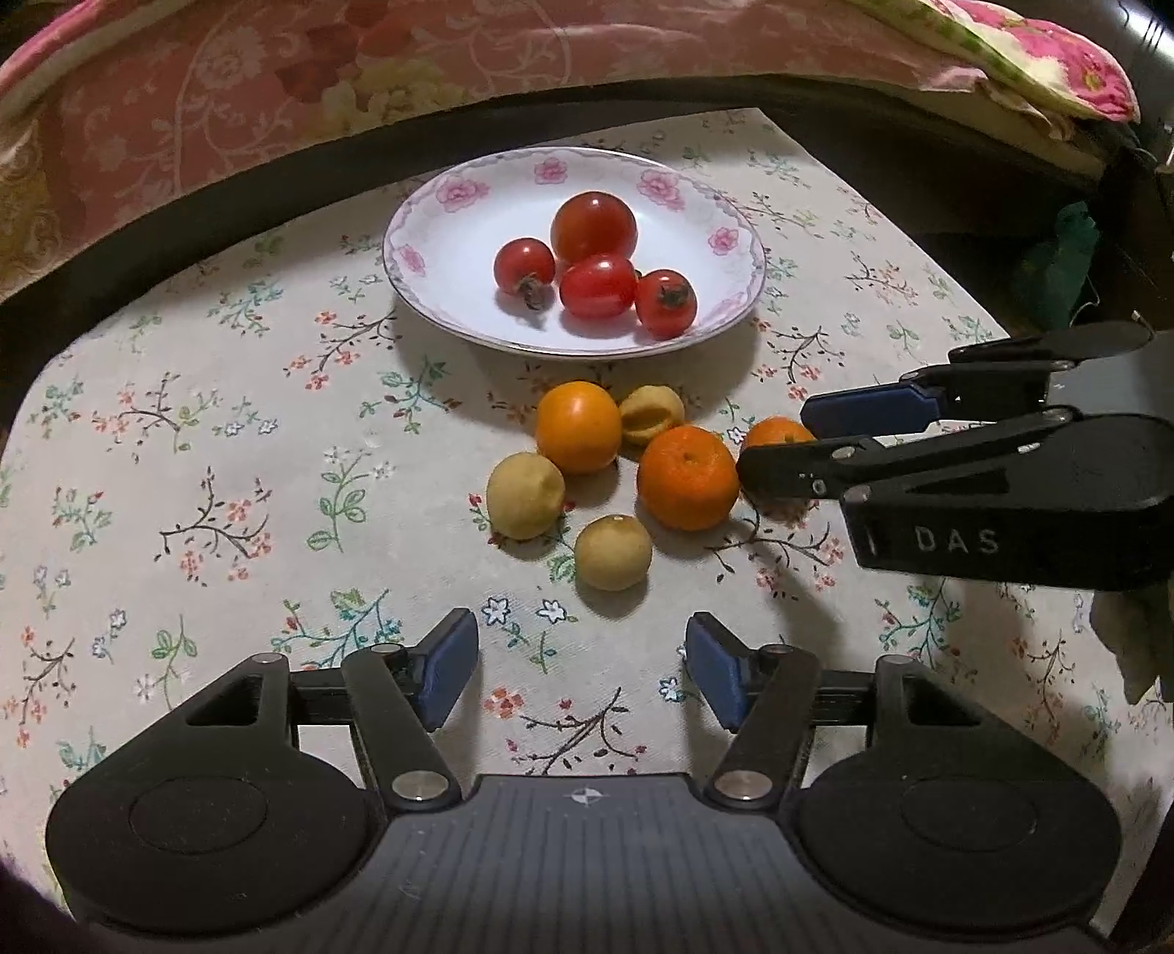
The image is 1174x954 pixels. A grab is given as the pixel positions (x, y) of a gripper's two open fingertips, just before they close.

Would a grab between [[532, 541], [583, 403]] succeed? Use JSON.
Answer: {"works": false, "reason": "blocked"}

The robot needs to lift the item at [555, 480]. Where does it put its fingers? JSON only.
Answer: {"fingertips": [[444, 516], [603, 487]]}

